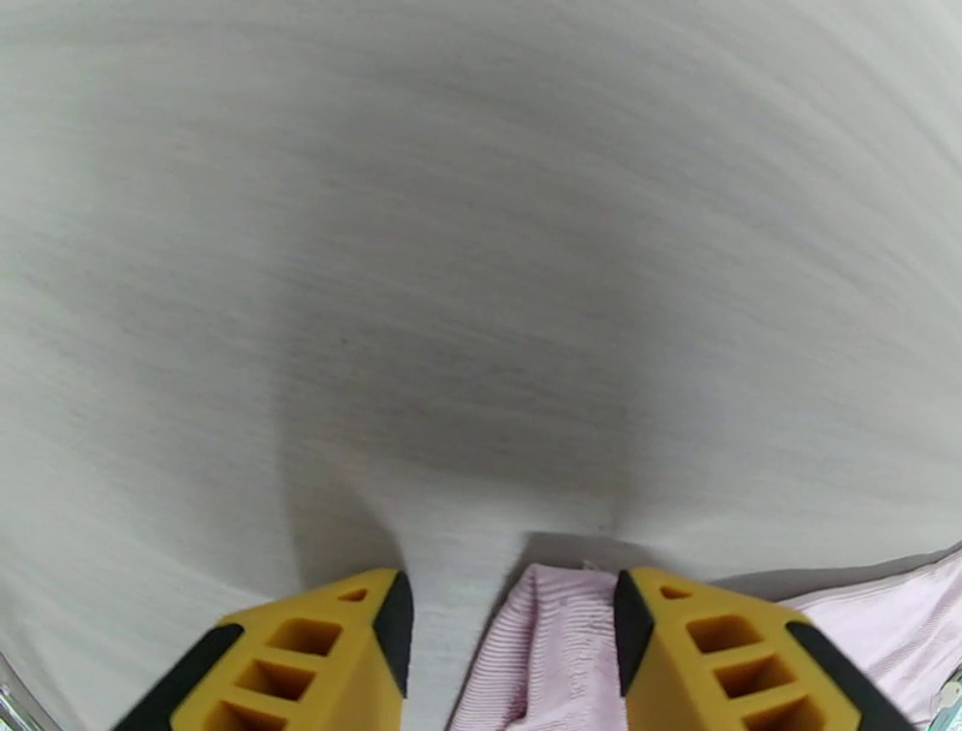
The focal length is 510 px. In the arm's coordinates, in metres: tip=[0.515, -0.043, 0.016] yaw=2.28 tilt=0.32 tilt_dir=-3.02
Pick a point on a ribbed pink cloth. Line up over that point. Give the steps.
Ribbed pink cloth: at (546, 666)
Going straight down, the gripper lands at: (510, 592)
Offset right in the picture ~ 0.010 m
Offset up in the picture ~ -0.025 m
Picture right, in the arm's axes = (cos(yaw), sin(yaw)) = (cos(2.28), sin(2.28)) = (-0.651, 0.759)
Picture up, in the arm's axes = (-sin(yaw), cos(yaw)) = (-0.759, -0.651)
Move = offset right * picture right + offset up * picture up = 0.010 * (-0.651, 0.759) + (-0.025) * (-0.759, -0.651) = (0.012, 0.024) m
Goal = tip + move = (0.515, -0.043) + (0.012, 0.024) = (0.527, -0.019) m
Length of the move = sqrt(0.012**2 + 0.024**2) = 0.027 m
Lined up to begin with (within 0.02 m)? 0.027 >= 0.02, so no
